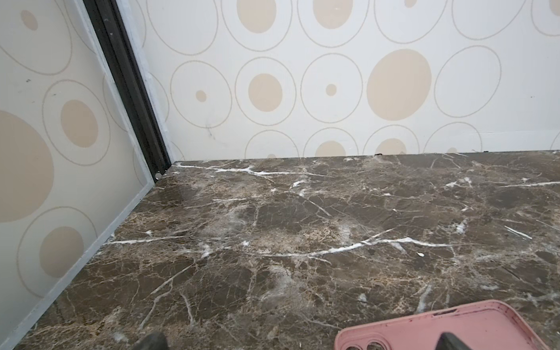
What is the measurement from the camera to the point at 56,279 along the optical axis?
338mm

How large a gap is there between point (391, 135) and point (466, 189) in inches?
6.49

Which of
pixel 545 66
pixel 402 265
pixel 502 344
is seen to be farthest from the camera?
pixel 545 66

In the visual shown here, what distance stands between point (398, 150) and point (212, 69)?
1.146 feet

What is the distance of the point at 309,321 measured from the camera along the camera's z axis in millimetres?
215

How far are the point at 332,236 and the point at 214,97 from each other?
1.032ft

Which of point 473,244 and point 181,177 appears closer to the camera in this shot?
point 473,244

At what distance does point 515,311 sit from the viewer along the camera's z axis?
20.0 cm

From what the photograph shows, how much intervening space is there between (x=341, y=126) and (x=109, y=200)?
393 mm

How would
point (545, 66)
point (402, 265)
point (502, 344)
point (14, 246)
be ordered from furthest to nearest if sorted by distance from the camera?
1. point (545, 66)
2. point (14, 246)
3. point (402, 265)
4. point (502, 344)

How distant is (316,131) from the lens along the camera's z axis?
48.6cm

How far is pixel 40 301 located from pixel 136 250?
0.123 metres

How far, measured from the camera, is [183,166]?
0.474m

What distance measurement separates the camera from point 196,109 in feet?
1.610

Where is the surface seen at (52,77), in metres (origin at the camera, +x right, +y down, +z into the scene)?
(-0.275, -0.109, 0.357)

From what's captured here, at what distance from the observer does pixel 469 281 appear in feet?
0.743

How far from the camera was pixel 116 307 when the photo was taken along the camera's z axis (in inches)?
9.82

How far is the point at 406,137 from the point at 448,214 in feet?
0.660

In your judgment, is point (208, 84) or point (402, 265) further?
point (208, 84)

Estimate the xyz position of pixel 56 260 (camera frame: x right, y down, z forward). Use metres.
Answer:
(-0.270, 0.099, 0.340)

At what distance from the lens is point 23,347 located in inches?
8.96

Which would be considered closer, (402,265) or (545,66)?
(402,265)

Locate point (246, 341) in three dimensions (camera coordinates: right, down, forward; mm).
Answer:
(-26, 125, 207)
